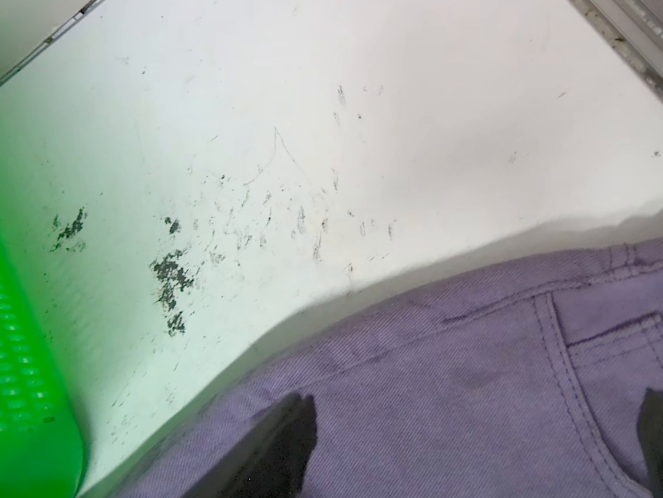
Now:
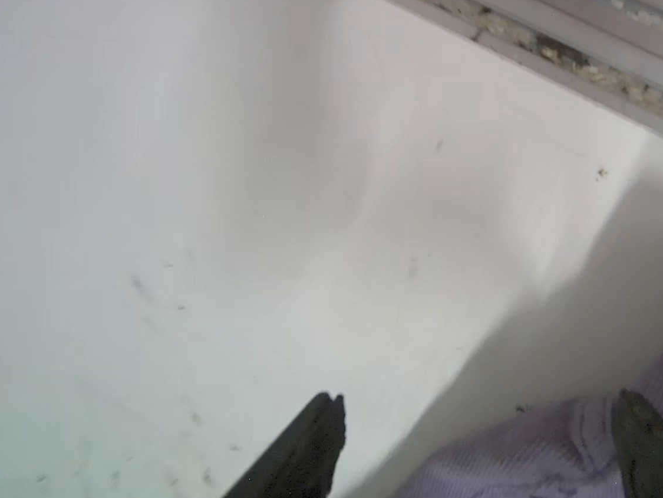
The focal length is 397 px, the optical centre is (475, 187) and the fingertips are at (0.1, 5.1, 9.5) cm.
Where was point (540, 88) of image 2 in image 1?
[641, 90]
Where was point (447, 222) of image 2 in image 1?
[548, 140]
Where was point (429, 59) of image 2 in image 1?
[579, 44]
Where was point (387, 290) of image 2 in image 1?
[491, 163]
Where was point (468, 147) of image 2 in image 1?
[581, 104]
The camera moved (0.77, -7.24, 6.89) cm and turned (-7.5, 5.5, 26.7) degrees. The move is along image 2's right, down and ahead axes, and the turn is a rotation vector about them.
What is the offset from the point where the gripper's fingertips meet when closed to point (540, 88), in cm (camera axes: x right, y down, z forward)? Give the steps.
In image 1: (641, 90)
Lens distortion: small
Corrected for the turn = (641, 90) rotated by (7.5, -5.5, -26.7) degrees = (533, -20)
Disparity in y = -20 - 88 = -108 px
Pixels from centre = -20 - 187 = -207 px
Depth = (focal length * move down - pixels from centre * move ahead) / disparity = (397 * (-7.24) - (-207) * 6.89) / (-108) = (-2874.28 - (-1426.23)) / (-108) = -1448.05 / (-108) = 13.4 cm
Right of the camera: about 2.2 cm
Down from the camera: about -3.1 cm
From the fingertips = (right, down, depth) - fingertips = (2.2, -3.1, 13.4) - (0.1, 5.1, 9.5) = (2.1, -8.2, 3.9) cm
Is that point where the fingertips would close? no
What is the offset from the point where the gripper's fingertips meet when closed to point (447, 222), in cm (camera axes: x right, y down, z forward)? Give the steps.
In image 1: (548, 140)
Lens distortion: small
Corrected for the turn = (548, 140) rotated by (7.5, -5.5, -26.7) degrees = (471, 69)
Disparity in y = 69 - 222 = -153 px
Pixels from centre = 69 - 187 = -118 px
Depth = (focal length * move down - pixels from centre * move ahead) / disparity = (397 * (-7.24) - (-118) * 6.89) / (-153) = (-2874.28 - (-813.02)) / (-153) = -2061.26 / (-153) = 13.5 cm
Right of the camera = (x - centre x) * depth / focal length = (447 - 475) * 13.5 / 397 = -1.0 cm
Down from the camera = (y - centre y) * depth / focal length = (222 - 187) * 13.5 / 397 = 1.2 cm
From the fingertips = (right, down, depth) - fingertips = (-1.0, 1.2, 13.5) - (0.1, 5.1, 9.5) = (-1.1, -3.9, 4.0) cm
Is that point where the fingertips would close? no
